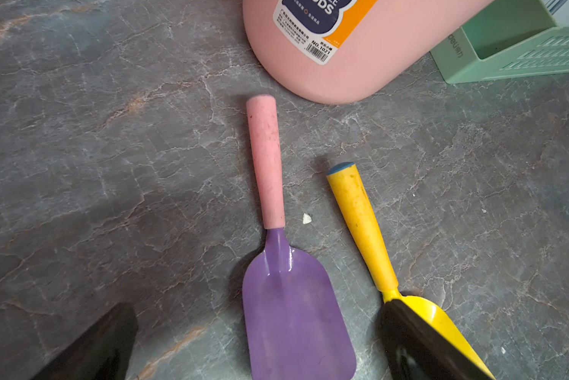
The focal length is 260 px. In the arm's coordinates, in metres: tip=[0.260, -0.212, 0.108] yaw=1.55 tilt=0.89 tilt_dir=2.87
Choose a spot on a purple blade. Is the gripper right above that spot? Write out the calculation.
Purple blade: pixel (300, 346)
Going straight down, the gripper lands at: (218, 296)
Error right in the picture ~ 0.056 m
Error up in the picture ~ -0.030 m
Picture right, in the arm's axes = (cos(yaw), sin(yaw)) = (cos(1.55), sin(1.55)) = (0.021, 1.000)
Picture up, in the arm's axes = (-sin(yaw), cos(yaw)) = (-1.000, 0.021)
Move = error right * picture right + error up * picture up = 0.056 * (0.021, 1.000) + (-0.030) * (-1.000, 0.021) = (0.031, 0.055) m
New position = tip + move = (0.260, -0.212) + (0.031, 0.055) = (0.291, -0.157) m
Length of the move = sqrt(0.031**2 + 0.055**2) = 0.063 m
Lined up (within 0.02 m)? 0.063 >= 0.02, so no
